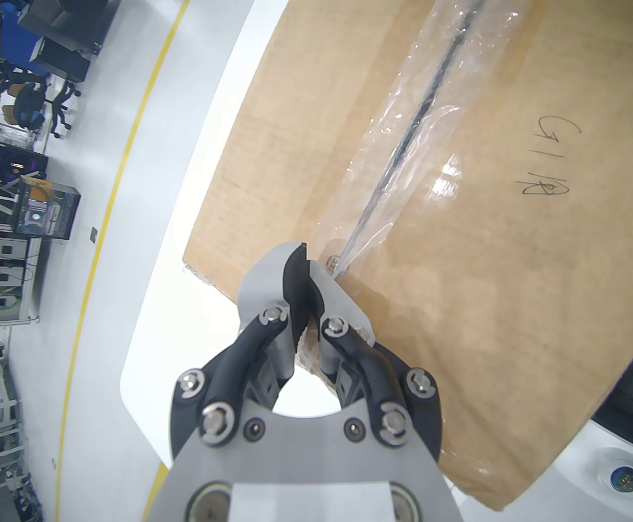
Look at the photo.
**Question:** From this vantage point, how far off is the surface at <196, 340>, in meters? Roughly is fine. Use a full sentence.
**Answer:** Seen from the camera, the surface at <196, 340> lies at a depth of 0.41 m.

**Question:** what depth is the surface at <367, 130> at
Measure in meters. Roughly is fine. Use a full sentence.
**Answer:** From where the picture was taken, the surface at <367, 130> is about 0.13 m away.

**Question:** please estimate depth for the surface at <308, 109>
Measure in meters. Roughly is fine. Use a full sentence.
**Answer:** The surface at <308, 109> appears at a camera distance of 0.14 m.

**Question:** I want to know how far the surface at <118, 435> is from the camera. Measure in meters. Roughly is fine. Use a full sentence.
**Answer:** The camera sees the surface at <118, 435> at a depth of 1.56 m.

